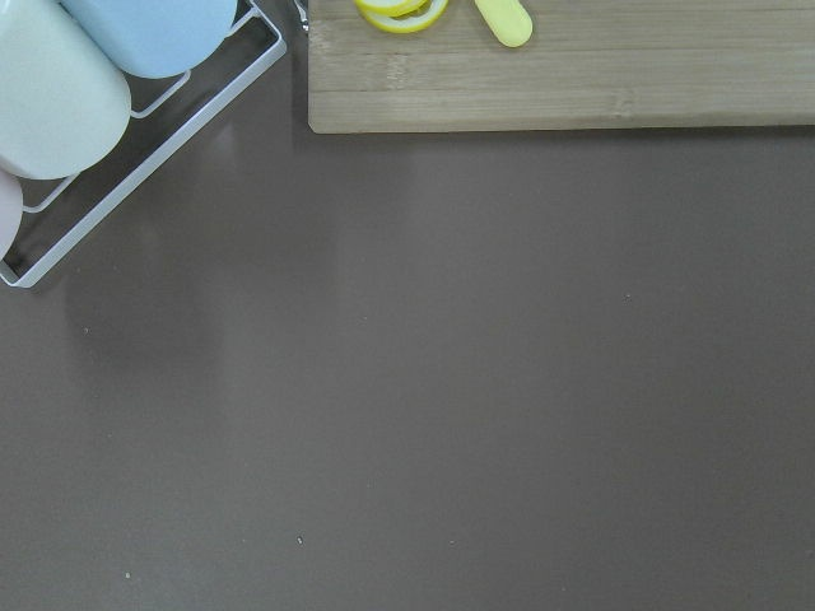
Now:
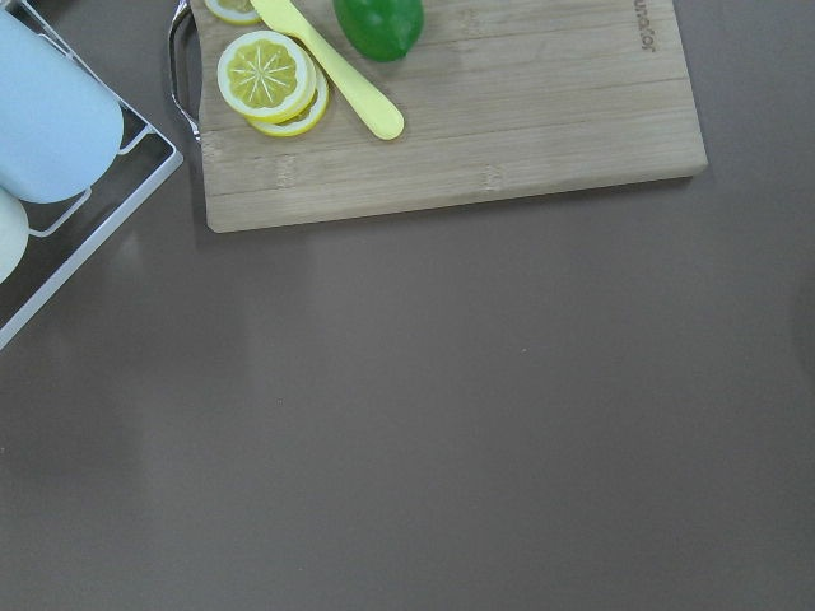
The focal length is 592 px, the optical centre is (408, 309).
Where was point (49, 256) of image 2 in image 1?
[142, 140]
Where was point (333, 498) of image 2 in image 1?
[409, 421]
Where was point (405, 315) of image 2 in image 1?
[505, 243]
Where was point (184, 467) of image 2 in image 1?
[262, 372]
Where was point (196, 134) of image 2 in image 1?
[304, 21]
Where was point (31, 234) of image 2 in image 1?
[130, 113]
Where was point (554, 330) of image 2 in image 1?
[664, 277]
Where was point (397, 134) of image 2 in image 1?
[523, 41]
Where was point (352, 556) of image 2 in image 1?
[422, 481]
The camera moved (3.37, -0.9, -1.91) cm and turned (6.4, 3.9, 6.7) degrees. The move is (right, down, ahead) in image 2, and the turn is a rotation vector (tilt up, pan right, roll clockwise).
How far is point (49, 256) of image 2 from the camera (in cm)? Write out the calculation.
Same point in image 1: (142, 140)
Lens distortion: small
Corrected for the turn = (142, 140) rotated by (-6.4, -3.9, -6.7) degrees = (84, 239)
Shift in x = 84 - 49 = 35 px
Pixels from centre = 84 - 408 = -324 px
Depth = (focal length * move right - pixels from centre * move ahead) / shift = (592 * 3.37 - (-324) * (-1.91)) / 35 = (1995.04 - 618.84) / 35 = 1376.2 / 35 = 39.3 cm
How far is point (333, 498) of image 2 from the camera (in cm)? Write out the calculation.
Same point in image 1: (409, 421)
Lens distortion: small
Corrected for the turn = (409, 421) rotated by (-6.4, -3.9, -6.7) degrees = (386, 493)
Shift in x = 386 - 333 = 53 px
Pixels from centre = 386 - 408 = -22 px
Depth = (focal length * move right - pixels from centre * move ahead) / shift = (592 * 3.37 - (-22) * (-1.91)) / 53 = (1995.04 - 42.02) / 53 = 1953.02 / 53 = 36.8 cm
